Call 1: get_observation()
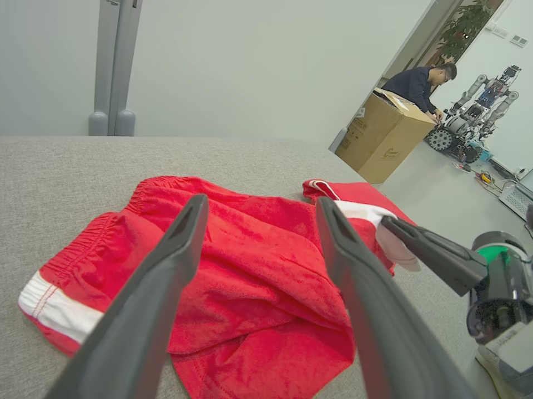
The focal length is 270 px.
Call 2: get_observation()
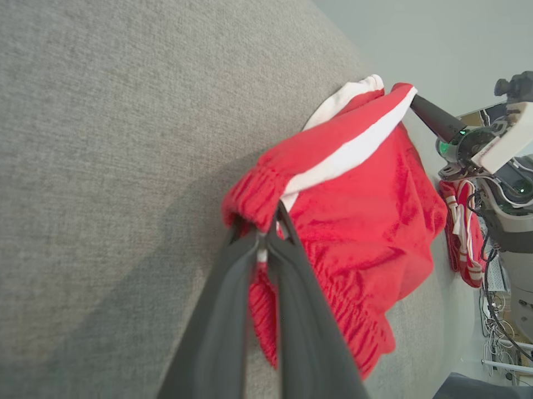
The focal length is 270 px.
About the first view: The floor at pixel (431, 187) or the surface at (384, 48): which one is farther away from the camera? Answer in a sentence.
The floor at pixel (431, 187) is farther.
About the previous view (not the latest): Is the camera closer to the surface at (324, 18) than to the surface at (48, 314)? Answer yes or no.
No
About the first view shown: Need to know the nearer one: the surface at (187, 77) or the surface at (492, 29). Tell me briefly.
The surface at (187, 77), by the look of it.
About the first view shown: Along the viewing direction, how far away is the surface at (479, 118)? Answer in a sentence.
Its depth is about 2.584 m.
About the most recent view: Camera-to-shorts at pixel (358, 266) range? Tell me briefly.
0.190 m.
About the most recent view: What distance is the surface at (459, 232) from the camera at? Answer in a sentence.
I'd estimate 0.407 m.
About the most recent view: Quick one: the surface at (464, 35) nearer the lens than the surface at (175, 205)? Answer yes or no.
No
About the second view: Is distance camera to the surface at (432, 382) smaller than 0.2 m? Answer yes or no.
No
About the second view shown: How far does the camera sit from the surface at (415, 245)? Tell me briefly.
Around 0.256 m.
